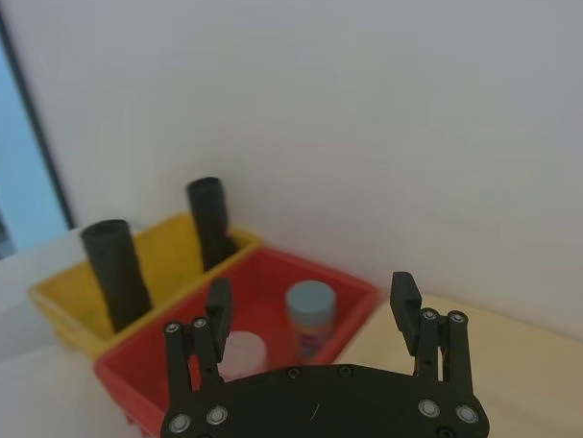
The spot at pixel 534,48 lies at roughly 26 cm from the camera.
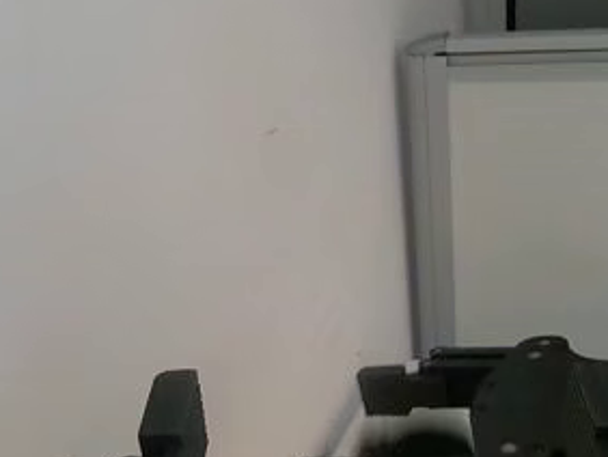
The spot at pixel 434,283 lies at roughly 84 cm from the camera.
